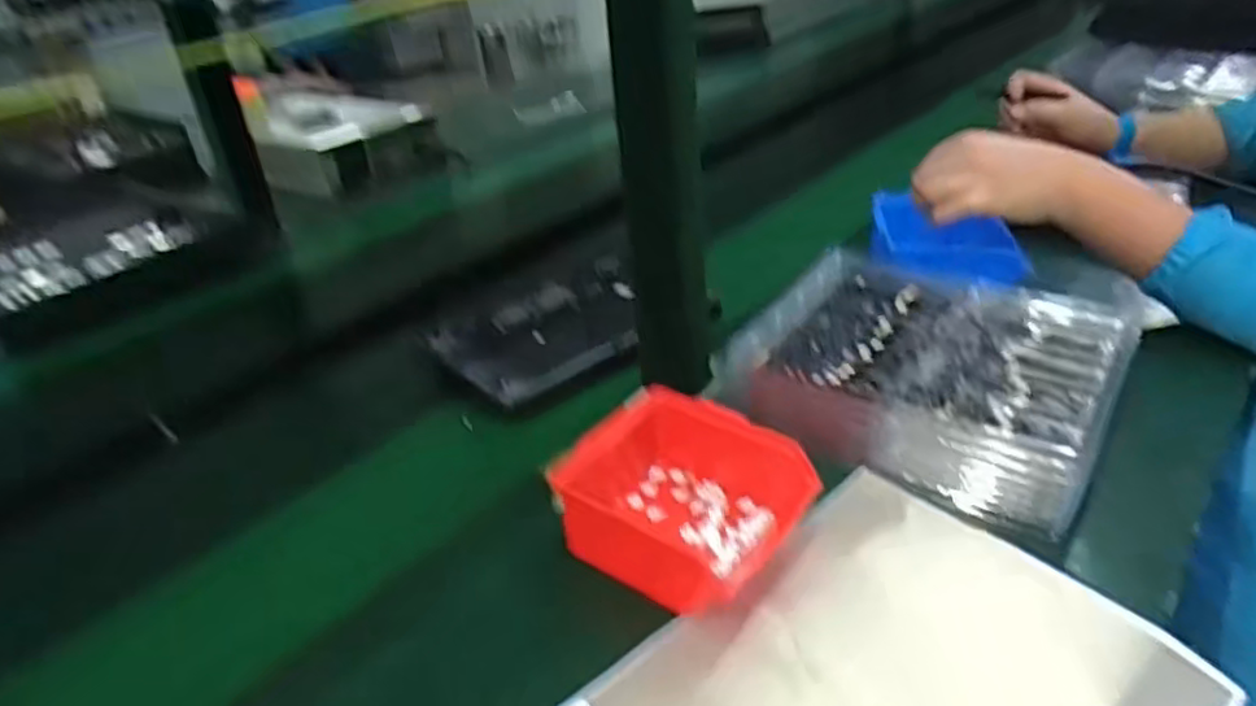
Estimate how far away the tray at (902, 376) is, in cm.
65.5
